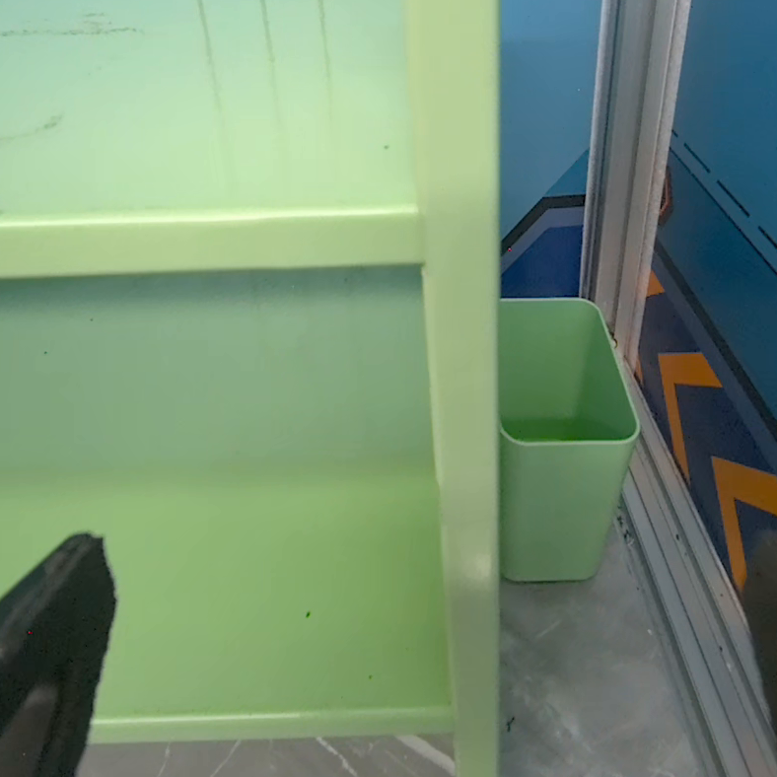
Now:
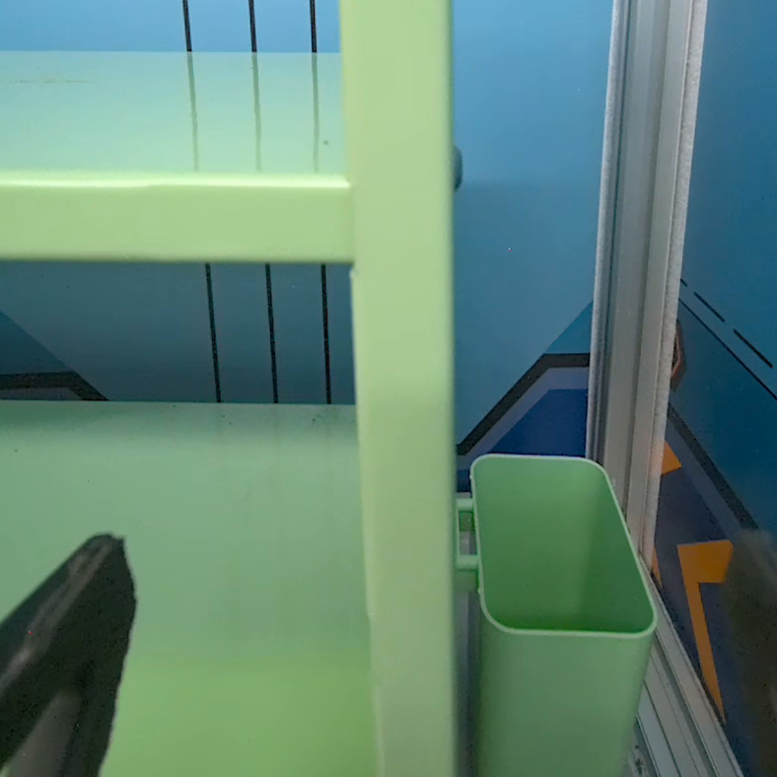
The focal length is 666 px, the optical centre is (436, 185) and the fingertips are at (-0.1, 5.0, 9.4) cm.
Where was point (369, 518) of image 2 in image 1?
[432, 431]
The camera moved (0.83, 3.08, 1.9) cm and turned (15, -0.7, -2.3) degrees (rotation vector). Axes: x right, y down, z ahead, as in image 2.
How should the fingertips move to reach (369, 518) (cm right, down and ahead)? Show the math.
Match in image 1: (432, 431)
Lens distortion: small
Without the rotation = (432, 431) rotated by (-15, 0.7, 2.3) degrees = (425, 656)
Shift in y = 656 - 518 = 138 px
Pixels from centre = 656 - 185 = 471 px
Depth = (focal length × move down - pixels from centre × move ahead) / shift = (666 × 3.08 - 471 × 1.9) / 138 = (2051.28 - 894.9) / 138 = 1156.38 / 138 = 8.4 cm
Right of the camera ≈ -0.8 cm
Down from the camera ≈ 3.9 cm
Offset = (right, down, depth) - fingertips = (-0.8, 3.9, 8.4) - (-0.1, 5.0, 9.4) = (-0.7, -1.1, -1.0) cm
Between the fingers? maybe
